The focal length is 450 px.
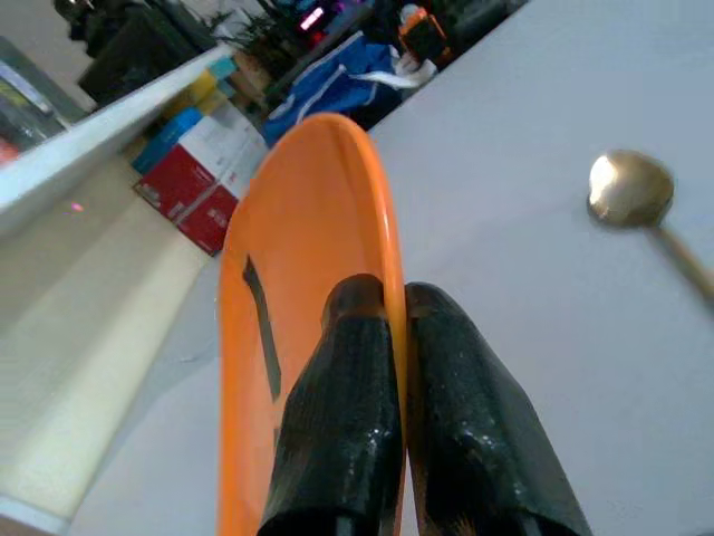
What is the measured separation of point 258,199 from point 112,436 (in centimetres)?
55.2

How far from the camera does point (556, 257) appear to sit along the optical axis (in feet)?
0.929

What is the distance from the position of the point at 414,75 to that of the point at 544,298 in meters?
0.649

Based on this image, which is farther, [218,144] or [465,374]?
[218,144]

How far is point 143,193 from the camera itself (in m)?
0.899

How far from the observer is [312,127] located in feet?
0.495

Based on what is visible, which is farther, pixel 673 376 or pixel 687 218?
pixel 687 218

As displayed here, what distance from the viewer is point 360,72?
0.856m

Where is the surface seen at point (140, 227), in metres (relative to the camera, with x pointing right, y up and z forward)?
(-0.411, 0.069, 0.860)

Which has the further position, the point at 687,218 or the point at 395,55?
the point at 395,55

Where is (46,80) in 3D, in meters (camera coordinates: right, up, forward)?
(-0.593, 0.350, 0.866)

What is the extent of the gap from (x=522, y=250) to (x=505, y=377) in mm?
260

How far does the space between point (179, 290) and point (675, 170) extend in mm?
791

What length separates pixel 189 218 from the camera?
0.922 meters

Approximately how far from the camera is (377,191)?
9.3 centimetres

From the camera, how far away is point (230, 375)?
26.1 cm

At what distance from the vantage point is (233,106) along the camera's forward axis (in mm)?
1106

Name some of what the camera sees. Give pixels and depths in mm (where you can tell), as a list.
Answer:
- plate [301,279]
- gold spoon [632,191]: 261 mm
